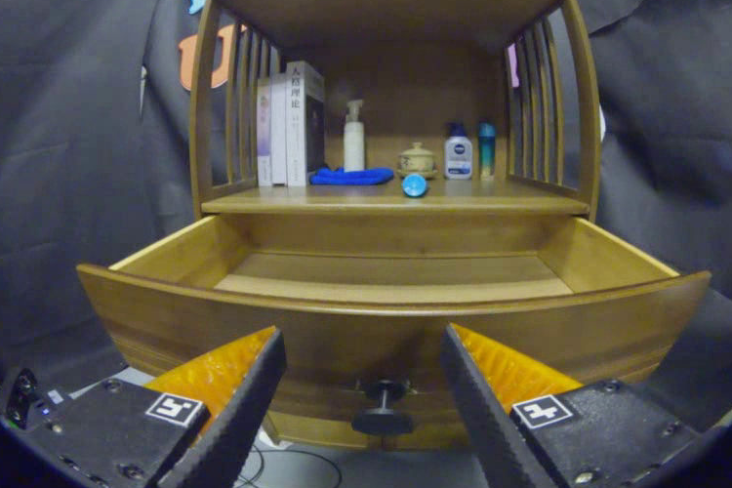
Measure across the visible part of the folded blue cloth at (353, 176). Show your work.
Real size ≈ 15.6 cm
Edges: (309, 176), (392, 176)
Apparent size = 392 - 309 = 83 px
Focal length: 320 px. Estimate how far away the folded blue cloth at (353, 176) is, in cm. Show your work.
Depth = focal length × real size / apparent size = 320 × 15.6 / 83 = 60.1 cm
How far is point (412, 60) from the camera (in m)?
0.642
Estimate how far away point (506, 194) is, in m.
0.439
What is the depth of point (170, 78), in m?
0.914
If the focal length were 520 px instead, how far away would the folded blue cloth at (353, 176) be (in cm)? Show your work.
Depth = focal length × real size / apparent size = 520 × 15.6 / 83 = 97.7 cm
